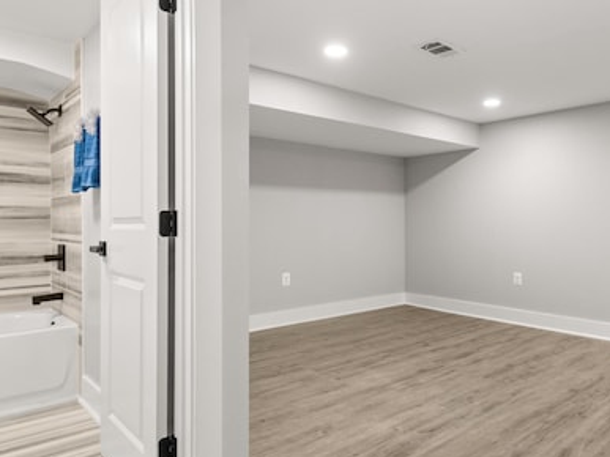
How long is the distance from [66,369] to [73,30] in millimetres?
2020

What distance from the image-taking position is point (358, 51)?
3.28 metres

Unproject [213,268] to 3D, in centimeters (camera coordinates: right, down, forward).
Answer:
(-30, 14, 173)

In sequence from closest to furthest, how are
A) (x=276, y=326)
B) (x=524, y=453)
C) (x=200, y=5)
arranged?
1. (x=200, y=5)
2. (x=524, y=453)
3. (x=276, y=326)

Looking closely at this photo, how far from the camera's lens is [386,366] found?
372 centimetres

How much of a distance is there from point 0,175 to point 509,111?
172 inches

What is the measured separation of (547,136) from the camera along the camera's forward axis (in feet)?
15.5

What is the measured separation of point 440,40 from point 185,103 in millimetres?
1970

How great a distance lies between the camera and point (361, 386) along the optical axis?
3.30 meters

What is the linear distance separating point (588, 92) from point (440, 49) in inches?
69.5

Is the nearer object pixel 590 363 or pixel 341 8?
pixel 341 8

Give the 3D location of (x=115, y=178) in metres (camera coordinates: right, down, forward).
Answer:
(-0.78, -0.21, 2.19)

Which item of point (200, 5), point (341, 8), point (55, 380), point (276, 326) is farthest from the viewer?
point (276, 326)

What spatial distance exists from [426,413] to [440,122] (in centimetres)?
325

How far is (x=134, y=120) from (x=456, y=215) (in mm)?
4487

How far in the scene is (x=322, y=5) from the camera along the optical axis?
2630 millimetres

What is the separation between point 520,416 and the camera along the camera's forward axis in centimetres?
265

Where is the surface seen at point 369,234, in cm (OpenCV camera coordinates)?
(83, 7, 603)

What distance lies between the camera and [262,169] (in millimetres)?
5149

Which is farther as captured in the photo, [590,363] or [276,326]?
[276,326]

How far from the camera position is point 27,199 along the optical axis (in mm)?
3790

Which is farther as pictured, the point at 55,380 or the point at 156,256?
the point at 55,380

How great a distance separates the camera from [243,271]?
5.94ft
